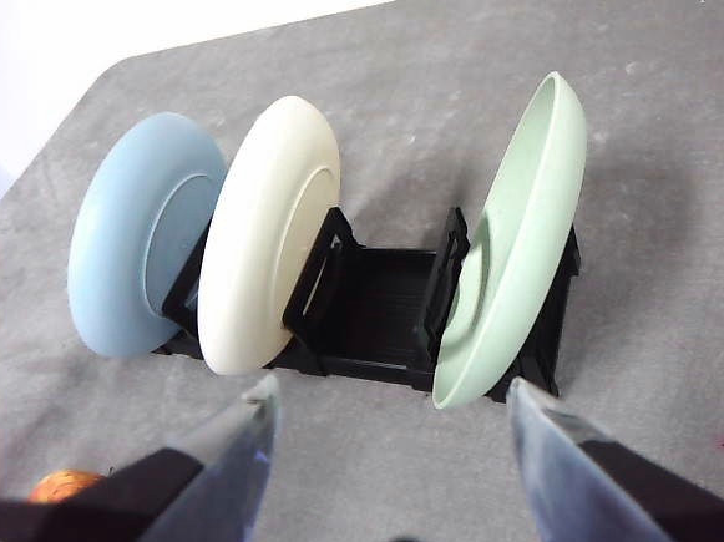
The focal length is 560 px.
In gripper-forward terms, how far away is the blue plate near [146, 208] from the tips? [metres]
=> 0.277 m
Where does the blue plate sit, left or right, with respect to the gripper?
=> Left
